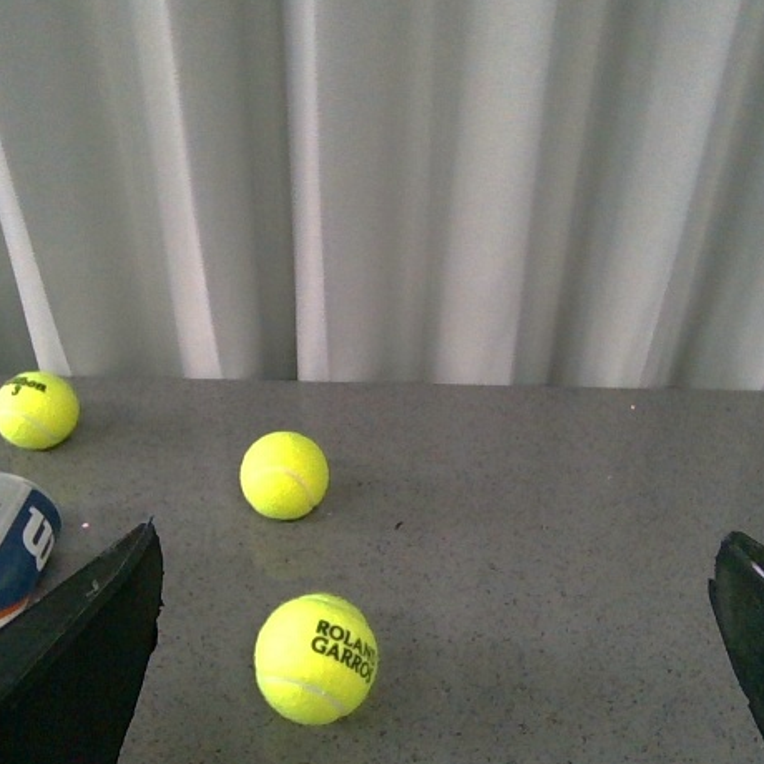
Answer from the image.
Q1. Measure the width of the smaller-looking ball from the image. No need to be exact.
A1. My estimate is 0.07 meters.

